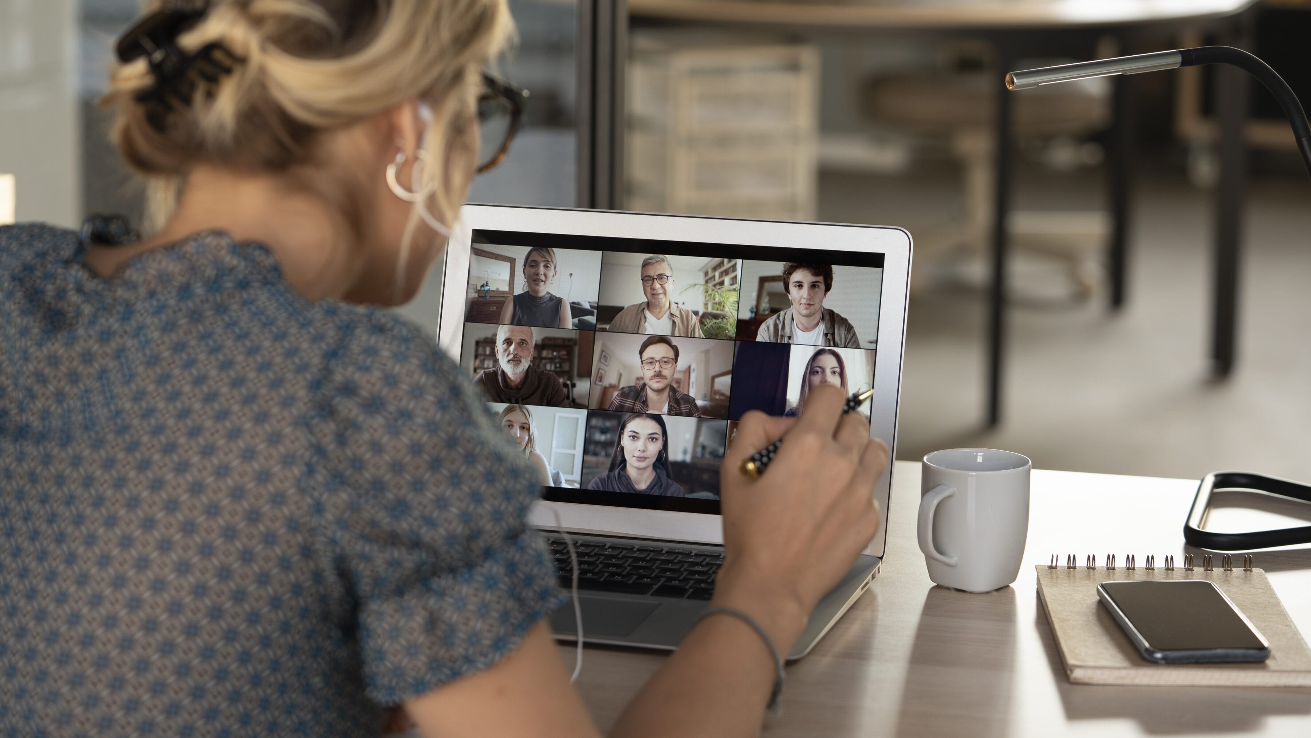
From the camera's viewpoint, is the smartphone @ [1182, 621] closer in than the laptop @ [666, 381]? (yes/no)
yes
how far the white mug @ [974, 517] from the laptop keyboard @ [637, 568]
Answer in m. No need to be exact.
0.24 m
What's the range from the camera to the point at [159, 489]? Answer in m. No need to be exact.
0.94 m
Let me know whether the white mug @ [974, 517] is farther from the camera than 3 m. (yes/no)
no
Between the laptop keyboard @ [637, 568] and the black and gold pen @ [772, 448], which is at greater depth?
the laptop keyboard
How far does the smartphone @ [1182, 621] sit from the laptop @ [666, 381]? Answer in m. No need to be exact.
0.40 m
